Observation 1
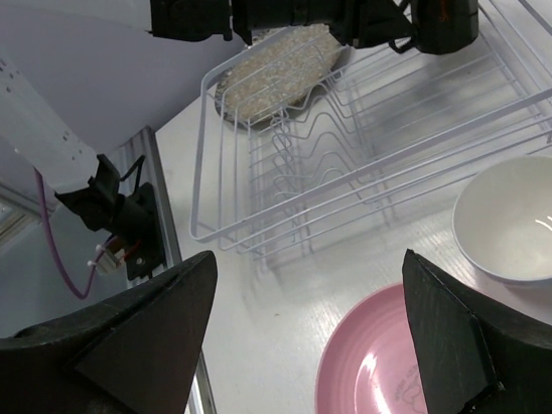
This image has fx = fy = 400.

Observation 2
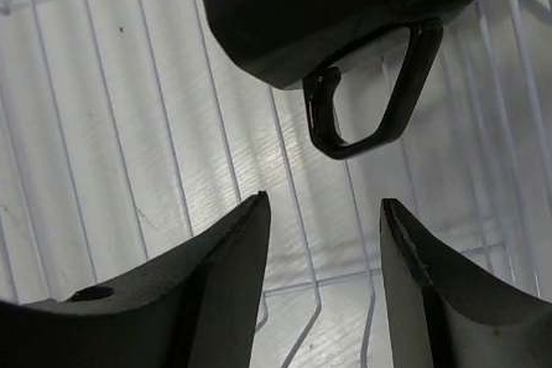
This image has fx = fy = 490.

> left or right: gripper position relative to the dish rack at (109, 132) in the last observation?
Right
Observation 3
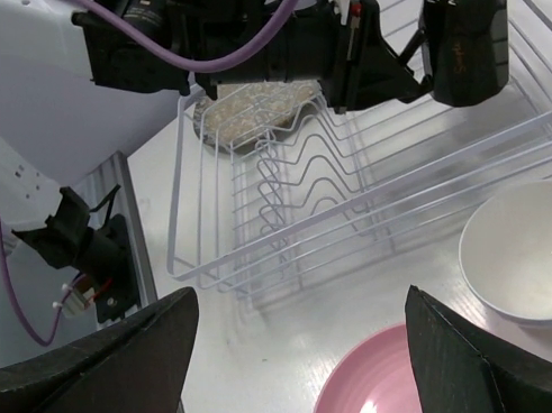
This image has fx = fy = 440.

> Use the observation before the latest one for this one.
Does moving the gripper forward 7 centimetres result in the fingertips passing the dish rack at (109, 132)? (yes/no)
No
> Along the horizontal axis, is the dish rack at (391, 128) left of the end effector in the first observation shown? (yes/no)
No
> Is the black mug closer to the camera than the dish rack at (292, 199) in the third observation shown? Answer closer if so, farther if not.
Closer
